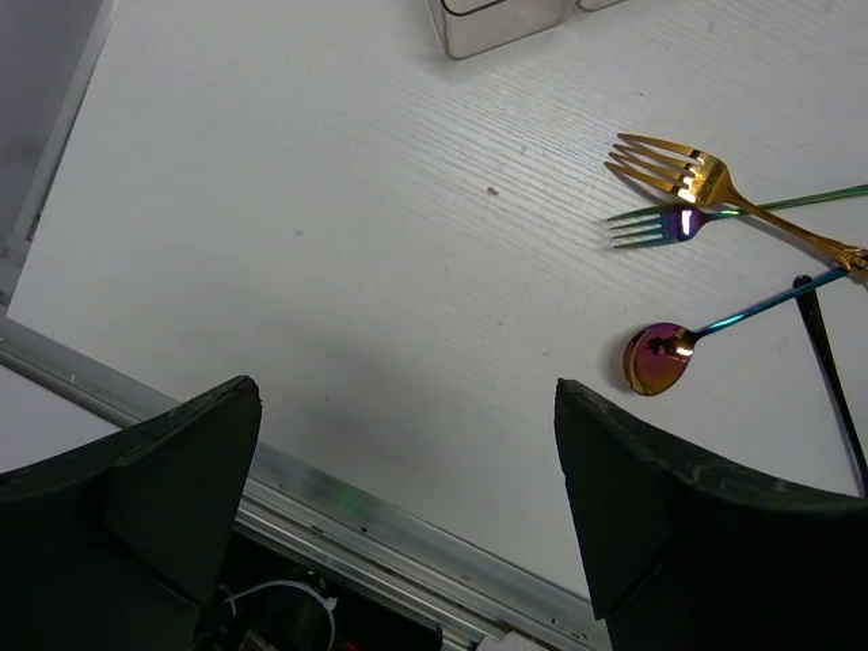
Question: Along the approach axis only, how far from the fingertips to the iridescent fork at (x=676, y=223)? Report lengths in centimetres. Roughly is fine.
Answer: 17 centimetres.

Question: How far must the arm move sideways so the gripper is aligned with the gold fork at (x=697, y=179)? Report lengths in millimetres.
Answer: Right: 157 millimetres.

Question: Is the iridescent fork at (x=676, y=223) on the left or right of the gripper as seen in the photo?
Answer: Right.

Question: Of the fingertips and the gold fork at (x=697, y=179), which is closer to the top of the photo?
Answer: The gold fork at (x=697, y=179).

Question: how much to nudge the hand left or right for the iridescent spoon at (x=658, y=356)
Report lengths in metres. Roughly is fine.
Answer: Right: 0.14 metres.

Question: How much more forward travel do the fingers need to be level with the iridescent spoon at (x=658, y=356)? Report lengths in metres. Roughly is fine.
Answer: 0.10 metres.

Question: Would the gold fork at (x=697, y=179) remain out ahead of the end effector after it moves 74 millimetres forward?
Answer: Yep.

